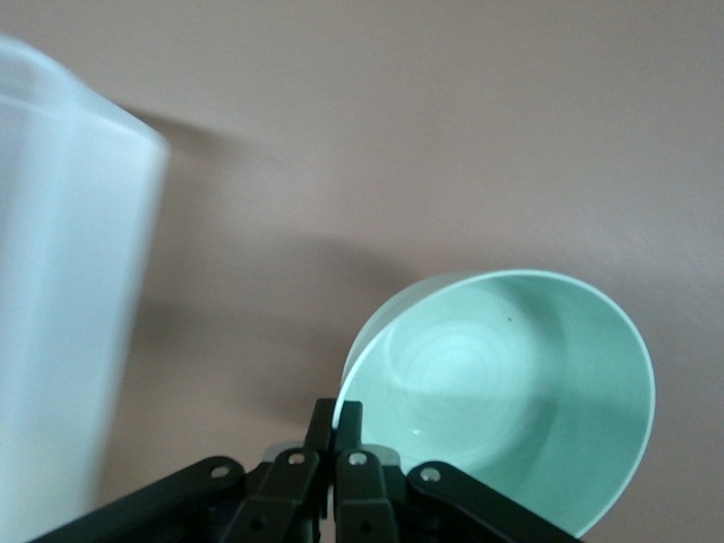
Input: Report the point-to-point distance between the point at <524, 75> and the bowl at <509, 390>. (Unit: m)
Output: Roughly 0.181 m.
Input: Report the point-to-point distance between the point at <83, 147> and the point at <440, 197>. (Unit: m)
Output: Roughly 0.184 m.
Input: Report the point-to-point distance between the point at <26, 371> and the point at <128, 108>. (Unit: m)
Output: Roughly 0.156 m.
Input: Report the point-to-point distance between the point at <422, 212> and the point at <301, 411>. (Unit: m)
Output: Roughly 0.147 m.
Input: How far is the bowl at <509, 390> from me, looking through this camera? (Unit: m)
Output: Roughly 0.210 m.
Input: What's nearer the camera in this picture, the point at <128, 108> or the point at <26, 371>?
Output: The point at <26, 371>.
